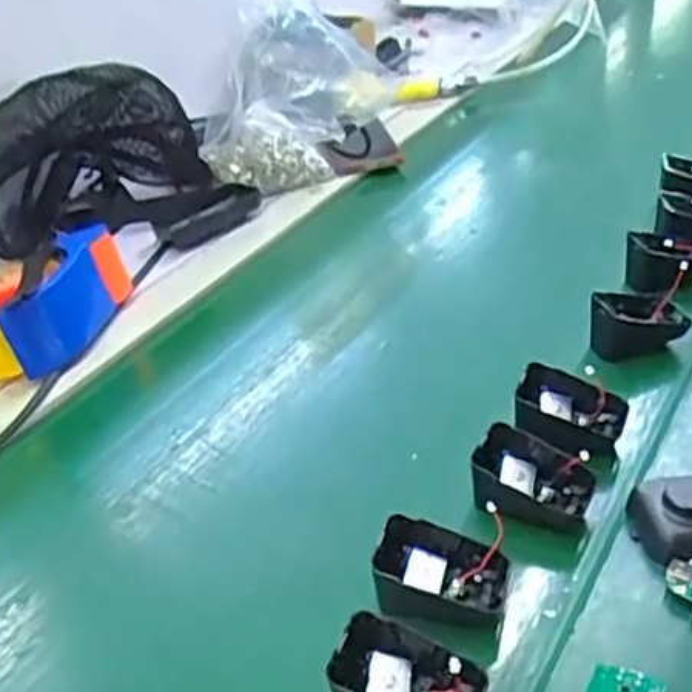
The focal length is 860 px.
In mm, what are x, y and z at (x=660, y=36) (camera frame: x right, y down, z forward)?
(530, -522, 1462)

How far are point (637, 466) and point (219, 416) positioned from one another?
28.1 centimetres

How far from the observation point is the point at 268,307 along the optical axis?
3.051 feet

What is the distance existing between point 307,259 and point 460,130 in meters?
0.343

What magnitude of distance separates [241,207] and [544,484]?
1.505 feet

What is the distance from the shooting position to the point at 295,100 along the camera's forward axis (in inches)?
35.35

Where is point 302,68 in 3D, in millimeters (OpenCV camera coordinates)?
(-43, -279, 878)

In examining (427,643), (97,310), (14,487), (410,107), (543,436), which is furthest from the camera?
(410,107)

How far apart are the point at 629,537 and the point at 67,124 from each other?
0.723 meters

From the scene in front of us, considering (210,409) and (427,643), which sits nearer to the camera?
(427,643)

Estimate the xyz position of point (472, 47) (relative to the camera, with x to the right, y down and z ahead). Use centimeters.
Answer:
(19.6, -46.2, 134.7)

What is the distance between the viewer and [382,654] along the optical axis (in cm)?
40.0

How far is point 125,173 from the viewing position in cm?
95.3

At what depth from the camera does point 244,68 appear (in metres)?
0.908

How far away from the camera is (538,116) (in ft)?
4.055

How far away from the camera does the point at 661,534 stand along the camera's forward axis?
0.449 meters

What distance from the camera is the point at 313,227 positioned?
3.155 ft

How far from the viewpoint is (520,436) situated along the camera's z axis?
506mm

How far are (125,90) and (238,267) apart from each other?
21.2 cm

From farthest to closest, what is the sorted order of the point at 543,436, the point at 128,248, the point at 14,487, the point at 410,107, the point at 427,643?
the point at 410,107 > the point at 128,248 > the point at 14,487 > the point at 543,436 > the point at 427,643

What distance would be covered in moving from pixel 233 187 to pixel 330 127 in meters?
0.118

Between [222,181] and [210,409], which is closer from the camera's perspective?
[210,409]

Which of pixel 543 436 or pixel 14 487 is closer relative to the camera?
pixel 543 436
